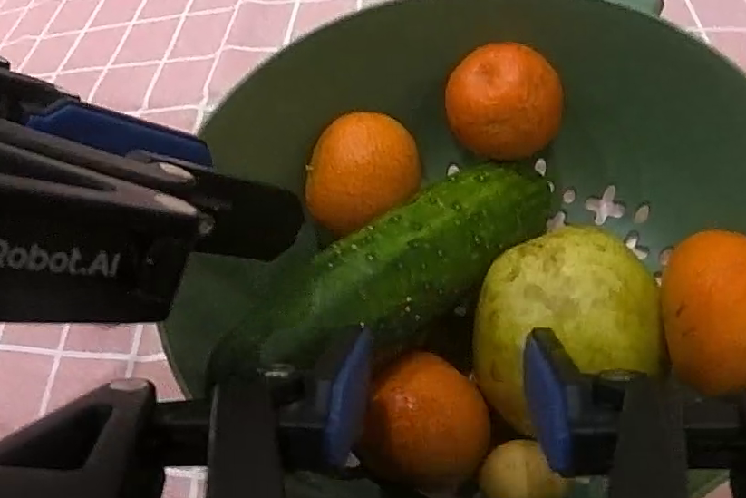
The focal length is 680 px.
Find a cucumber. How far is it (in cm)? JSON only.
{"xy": [405, 268], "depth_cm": 18.9}
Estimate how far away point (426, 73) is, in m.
0.257
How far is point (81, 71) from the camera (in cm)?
36.9
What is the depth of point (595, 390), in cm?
9.8
